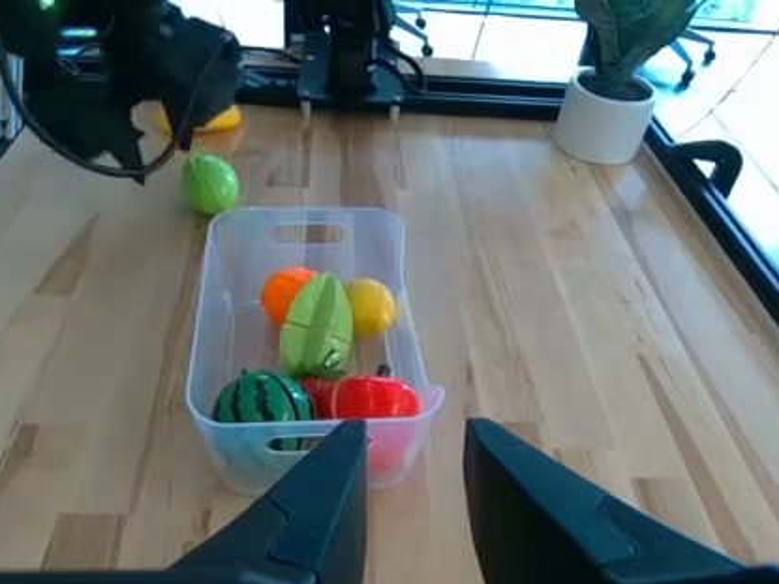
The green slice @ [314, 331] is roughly 4 centimeters across.
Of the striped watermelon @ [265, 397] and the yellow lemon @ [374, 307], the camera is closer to the striped watermelon.
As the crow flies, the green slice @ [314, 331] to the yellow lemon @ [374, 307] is 5 centimeters.
